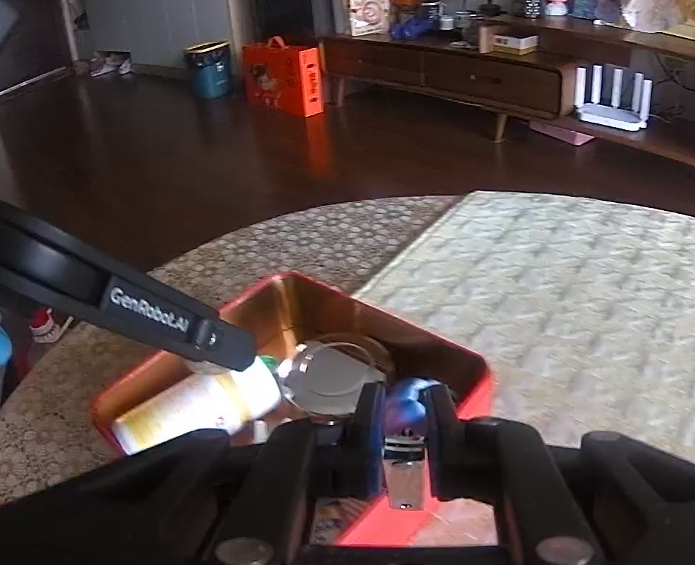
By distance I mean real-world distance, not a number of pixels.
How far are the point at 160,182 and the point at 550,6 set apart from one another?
1.60m

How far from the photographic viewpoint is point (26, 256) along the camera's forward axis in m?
0.12

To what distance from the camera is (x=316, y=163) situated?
1926mm

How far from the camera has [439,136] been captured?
201.0 centimetres

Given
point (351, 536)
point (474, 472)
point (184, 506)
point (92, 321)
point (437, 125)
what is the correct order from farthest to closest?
point (437, 125)
point (351, 536)
point (92, 321)
point (474, 472)
point (184, 506)

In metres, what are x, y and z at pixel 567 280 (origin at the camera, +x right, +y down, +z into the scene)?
(0.192, -0.001, 0.451)

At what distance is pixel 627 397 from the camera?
336 millimetres

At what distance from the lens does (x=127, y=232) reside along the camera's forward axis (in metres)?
1.72

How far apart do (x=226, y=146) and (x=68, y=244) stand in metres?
2.19

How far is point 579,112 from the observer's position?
1.65 m

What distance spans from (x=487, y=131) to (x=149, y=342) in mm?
2045

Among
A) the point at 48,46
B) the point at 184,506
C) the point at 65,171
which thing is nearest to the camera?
the point at 184,506

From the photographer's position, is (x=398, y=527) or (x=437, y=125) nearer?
(x=398, y=527)

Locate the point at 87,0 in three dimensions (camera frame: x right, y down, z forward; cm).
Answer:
(-238.6, -245.1, 396.8)

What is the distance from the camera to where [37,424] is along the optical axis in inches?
14.99

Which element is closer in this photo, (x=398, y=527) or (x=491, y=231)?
(x=398, y=527)

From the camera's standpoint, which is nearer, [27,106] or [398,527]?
[398,527]

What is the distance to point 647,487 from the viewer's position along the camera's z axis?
0.06 metres

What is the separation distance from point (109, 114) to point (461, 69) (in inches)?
86.12

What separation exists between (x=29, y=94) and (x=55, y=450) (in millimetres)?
4936

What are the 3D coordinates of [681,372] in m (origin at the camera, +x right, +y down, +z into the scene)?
(0.244, 0.069, 0.344)

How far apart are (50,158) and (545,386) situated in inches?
112.63

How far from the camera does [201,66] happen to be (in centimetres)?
269.8
